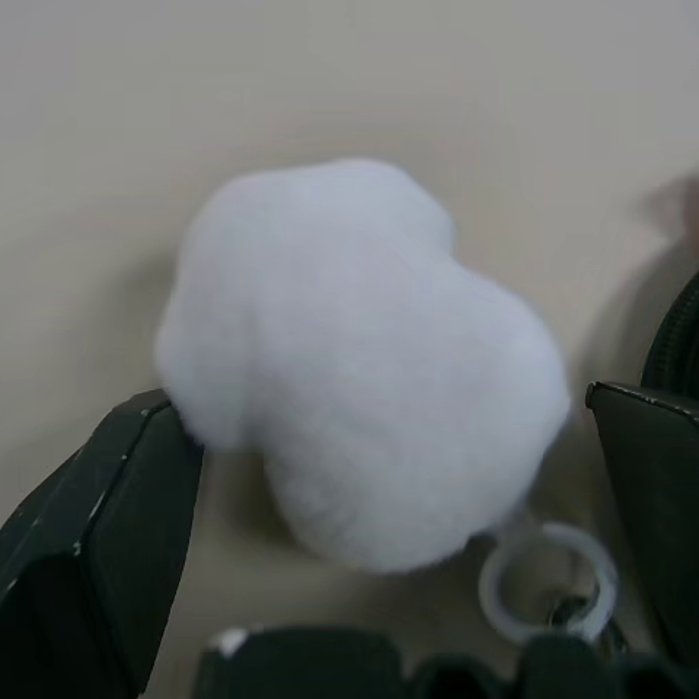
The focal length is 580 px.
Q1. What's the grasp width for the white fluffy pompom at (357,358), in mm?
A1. Somewhere near 40 millimetres.

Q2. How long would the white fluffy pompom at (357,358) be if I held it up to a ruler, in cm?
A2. 6.4 centimetres or so.

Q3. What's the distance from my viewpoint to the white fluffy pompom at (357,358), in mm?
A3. About 75 millimetres from the camera.

